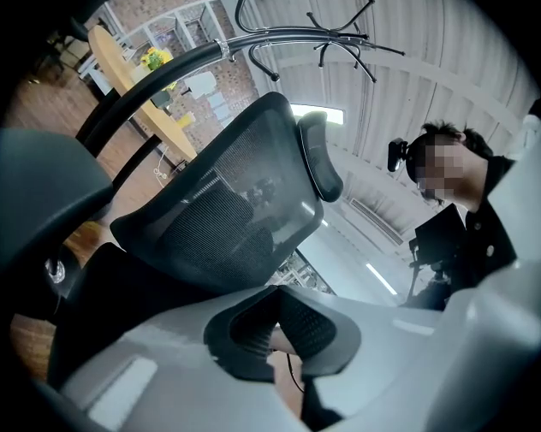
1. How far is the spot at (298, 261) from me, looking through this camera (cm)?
Roughly 400 cm.
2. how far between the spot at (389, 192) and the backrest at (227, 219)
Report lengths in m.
2.42 m or so.
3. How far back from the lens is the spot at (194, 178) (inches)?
Around 8 in.
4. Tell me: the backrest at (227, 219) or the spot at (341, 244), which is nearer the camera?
The backrest at (227, 219) is closest.
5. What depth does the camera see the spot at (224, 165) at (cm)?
Roughly 24 cm from the viewpoint.
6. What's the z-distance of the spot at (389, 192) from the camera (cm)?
About 162 cm.
